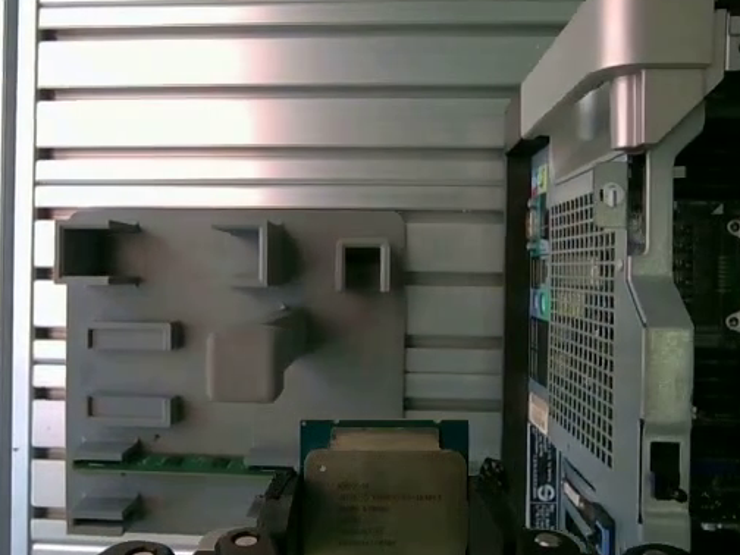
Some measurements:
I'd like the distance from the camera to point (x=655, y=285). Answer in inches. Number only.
8.3
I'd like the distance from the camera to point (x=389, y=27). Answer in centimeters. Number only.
36.9
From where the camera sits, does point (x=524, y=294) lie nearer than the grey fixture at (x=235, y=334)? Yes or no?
No.
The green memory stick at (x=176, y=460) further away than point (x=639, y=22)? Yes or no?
Yes.
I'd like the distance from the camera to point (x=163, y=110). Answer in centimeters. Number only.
37.3
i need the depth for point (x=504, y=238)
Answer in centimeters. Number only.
36.9
